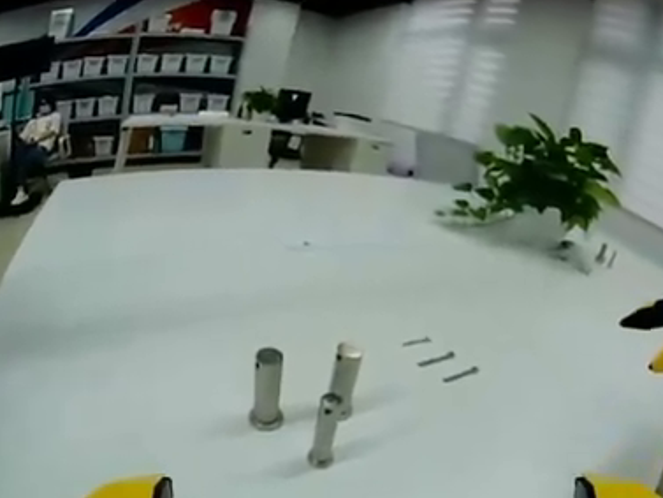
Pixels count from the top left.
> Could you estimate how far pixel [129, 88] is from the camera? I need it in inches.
169.8 inches
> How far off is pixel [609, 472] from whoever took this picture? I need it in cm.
23.3 centimetres
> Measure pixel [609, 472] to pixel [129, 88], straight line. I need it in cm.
570.7 centimetres
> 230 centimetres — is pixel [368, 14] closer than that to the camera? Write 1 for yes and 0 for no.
0
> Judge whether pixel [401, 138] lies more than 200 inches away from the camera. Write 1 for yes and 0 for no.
0
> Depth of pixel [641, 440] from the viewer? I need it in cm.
27.3 centimetres
